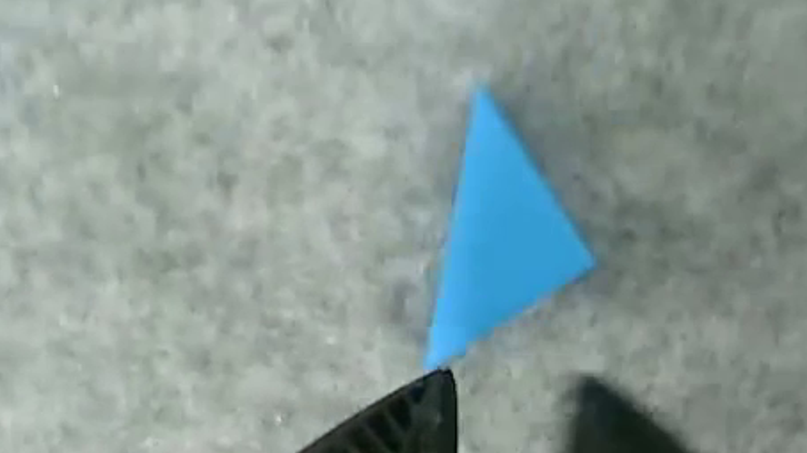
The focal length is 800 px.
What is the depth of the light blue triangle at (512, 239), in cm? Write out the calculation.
Real span ≈ 2.5 cm
Edges: (448, 228), (590, 254)
Span in pixels = √((590 - 448)² + (254 - 228)²) = 144 px
Distance = focal length × real span / span in pixels = 800 × 2.5 / 144 = 13.9 cm
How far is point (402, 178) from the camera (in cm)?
14.1
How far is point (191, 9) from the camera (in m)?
0.137
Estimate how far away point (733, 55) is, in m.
0.135
